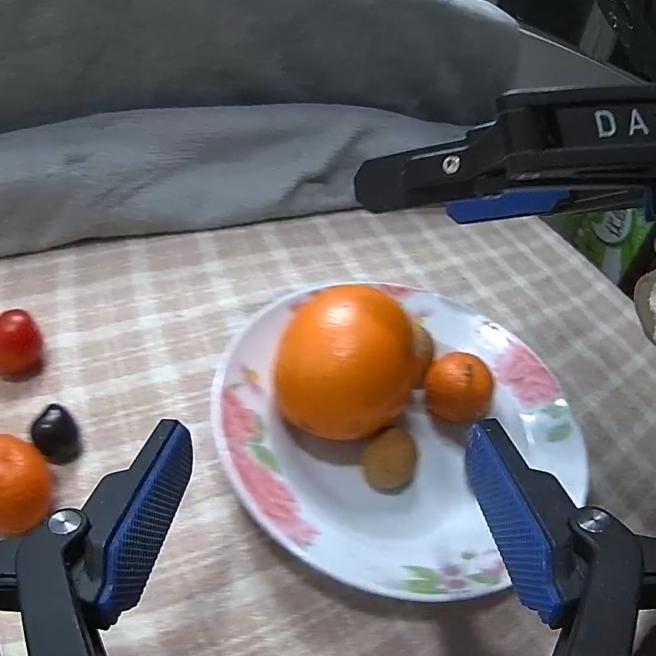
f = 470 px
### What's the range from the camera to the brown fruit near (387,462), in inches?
It's 7.6 in away.

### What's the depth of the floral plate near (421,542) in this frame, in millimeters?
It's roughly 176 mm from the lens.

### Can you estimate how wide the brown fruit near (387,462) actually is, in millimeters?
Maybe 25 mm.

